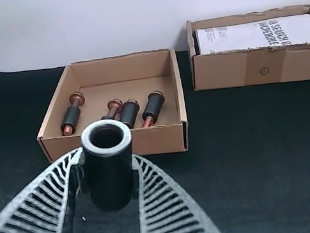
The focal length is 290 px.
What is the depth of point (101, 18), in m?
0.45
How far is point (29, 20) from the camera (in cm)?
46.1
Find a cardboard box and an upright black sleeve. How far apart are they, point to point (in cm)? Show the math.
Cardboard box: at (160, 141), depth ≈ 29.3 cm
Upright black sleeve: at (107, 177), depth ≈ 11.7 cm
Gap across the image ≈ 4.9 cm
Depth gap = 29.3 − 11.7 = 17.6 cm
Distance = √(gap across the image² + depth gap²) = √(4.9² + 17.6²) = 18.3 cm
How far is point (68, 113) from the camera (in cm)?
35.8
